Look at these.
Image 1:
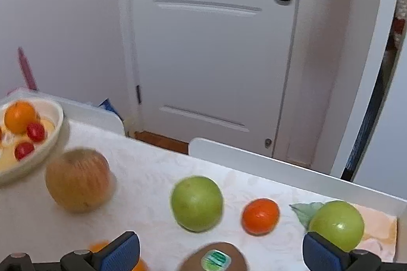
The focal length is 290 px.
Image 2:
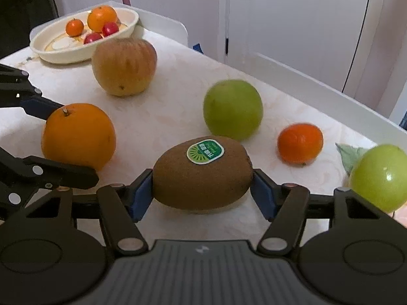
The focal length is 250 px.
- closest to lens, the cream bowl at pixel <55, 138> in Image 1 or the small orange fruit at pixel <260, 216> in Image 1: the small orange fruit
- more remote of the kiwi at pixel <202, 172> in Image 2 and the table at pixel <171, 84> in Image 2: the table
